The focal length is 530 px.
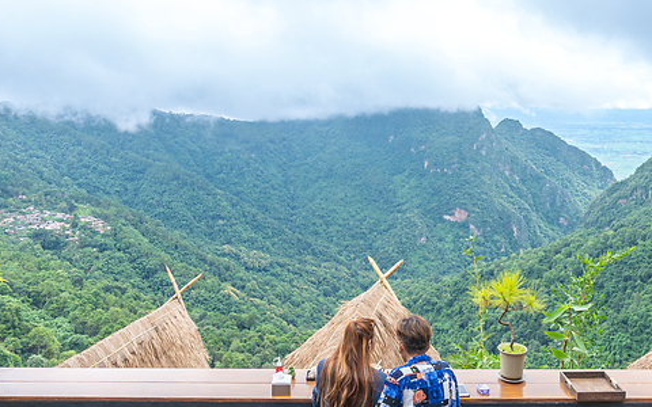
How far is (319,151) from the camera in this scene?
50.5m

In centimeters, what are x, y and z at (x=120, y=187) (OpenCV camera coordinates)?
(-1272, -103, 3487)

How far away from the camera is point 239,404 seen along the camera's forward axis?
2.37 m

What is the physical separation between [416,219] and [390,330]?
30.2 meters

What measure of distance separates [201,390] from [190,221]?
97.7ft

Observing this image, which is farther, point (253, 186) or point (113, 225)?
point (253, 186)

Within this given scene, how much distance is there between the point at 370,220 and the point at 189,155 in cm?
1761

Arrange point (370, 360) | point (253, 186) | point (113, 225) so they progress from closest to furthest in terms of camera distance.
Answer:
point (370, 360)
point (113, 225)
point (253, 186)

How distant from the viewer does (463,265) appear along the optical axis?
91.2 ft

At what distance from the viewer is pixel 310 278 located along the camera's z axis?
24.3 metres

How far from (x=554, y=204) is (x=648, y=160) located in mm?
12633

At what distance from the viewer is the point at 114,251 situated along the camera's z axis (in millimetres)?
19264

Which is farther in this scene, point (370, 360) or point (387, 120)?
point (387, 120)

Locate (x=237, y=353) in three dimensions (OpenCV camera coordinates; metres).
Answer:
(-1.61, 2.81, 10.28)

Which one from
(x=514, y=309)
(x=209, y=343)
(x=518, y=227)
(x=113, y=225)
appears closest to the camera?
(x=514, y=309)

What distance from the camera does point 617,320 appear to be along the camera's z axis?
9.76m

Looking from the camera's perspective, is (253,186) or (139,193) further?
(253,186)

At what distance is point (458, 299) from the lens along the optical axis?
12779 millimetres

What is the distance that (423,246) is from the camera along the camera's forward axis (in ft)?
99.1

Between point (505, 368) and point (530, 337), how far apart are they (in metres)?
9.24

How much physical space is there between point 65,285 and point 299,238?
63.2 ft

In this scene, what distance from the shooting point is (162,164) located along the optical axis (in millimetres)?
38358

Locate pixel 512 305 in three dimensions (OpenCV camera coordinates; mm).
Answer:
(1063, 576, 2928)
